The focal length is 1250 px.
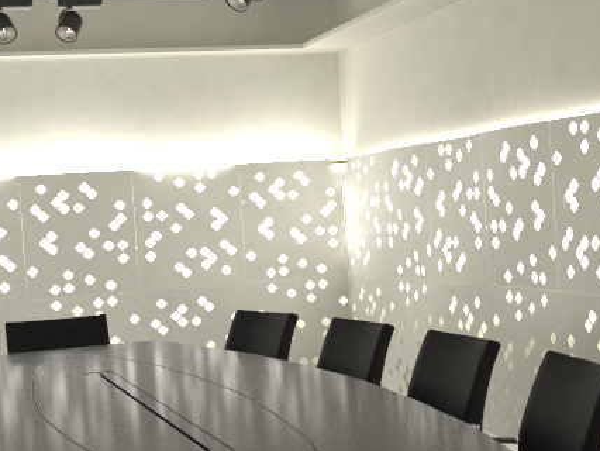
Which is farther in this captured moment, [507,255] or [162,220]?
[162,220]

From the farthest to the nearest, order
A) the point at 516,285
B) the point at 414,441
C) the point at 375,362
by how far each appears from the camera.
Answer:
1. the point at 516,285
2. the point at 375,362
3. the point at 414,441

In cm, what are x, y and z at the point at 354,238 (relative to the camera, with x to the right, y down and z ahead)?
(30, 7, 690)

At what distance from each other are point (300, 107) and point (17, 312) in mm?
1960

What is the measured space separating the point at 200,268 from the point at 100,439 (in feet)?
13.4

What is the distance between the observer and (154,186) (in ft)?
22.1

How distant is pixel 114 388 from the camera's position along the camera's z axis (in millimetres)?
3564

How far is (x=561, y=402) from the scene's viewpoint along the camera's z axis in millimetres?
2825

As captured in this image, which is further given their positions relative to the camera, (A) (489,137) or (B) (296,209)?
(B) (296,209)

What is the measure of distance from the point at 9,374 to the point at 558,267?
6.85ft

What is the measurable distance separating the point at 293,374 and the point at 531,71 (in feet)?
6.55

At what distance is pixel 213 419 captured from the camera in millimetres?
2890

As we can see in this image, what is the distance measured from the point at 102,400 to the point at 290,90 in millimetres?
4020

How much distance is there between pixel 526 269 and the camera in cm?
506

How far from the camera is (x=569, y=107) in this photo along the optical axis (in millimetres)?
4758

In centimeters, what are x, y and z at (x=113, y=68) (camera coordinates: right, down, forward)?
(-102, -85, 681)

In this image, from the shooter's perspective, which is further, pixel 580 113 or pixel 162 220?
pixel 162 220

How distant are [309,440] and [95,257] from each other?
424cm

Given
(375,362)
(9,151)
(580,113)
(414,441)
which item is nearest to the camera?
(414,441)

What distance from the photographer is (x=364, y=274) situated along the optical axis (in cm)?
674

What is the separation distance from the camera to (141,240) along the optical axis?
670 cm

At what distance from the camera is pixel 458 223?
5.60 meters

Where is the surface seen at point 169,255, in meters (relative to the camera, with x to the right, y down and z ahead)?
(-0.70, 0.16, 6.73)
